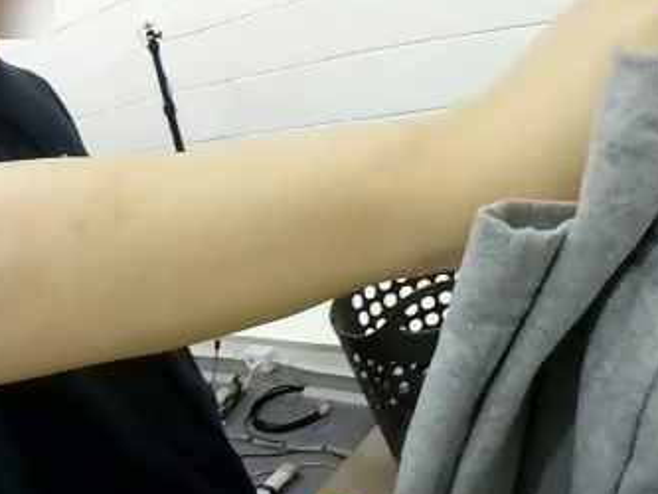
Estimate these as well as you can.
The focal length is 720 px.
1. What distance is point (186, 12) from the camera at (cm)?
The depth is 226.4 centimeters.
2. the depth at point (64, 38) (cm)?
Approximately 266.8 centimeters.
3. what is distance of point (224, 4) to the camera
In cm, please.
I'd estimate 216.3 centimeters.
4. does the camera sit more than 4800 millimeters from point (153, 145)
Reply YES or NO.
NO
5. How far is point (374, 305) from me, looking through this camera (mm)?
I'd estimate 765 millimeters.
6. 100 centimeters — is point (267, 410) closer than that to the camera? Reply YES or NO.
NO
